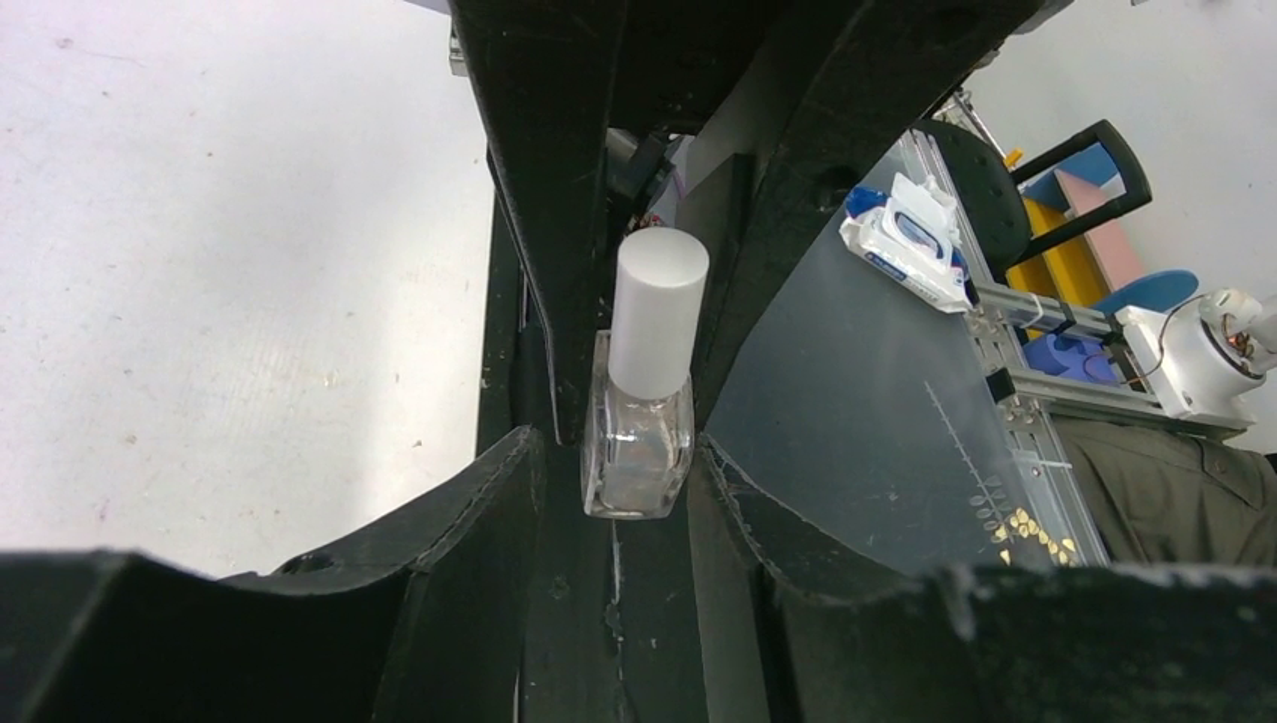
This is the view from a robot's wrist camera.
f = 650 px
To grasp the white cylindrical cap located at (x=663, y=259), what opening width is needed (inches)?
It measures about 0.6 inches.
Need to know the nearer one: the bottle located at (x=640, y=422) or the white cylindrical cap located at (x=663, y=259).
The white cylindrical cap is the nearer one.
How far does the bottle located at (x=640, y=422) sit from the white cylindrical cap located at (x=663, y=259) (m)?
My estimate is 0.036 metres.
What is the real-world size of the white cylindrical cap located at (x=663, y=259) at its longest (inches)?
My estimate is 1.3 inches.
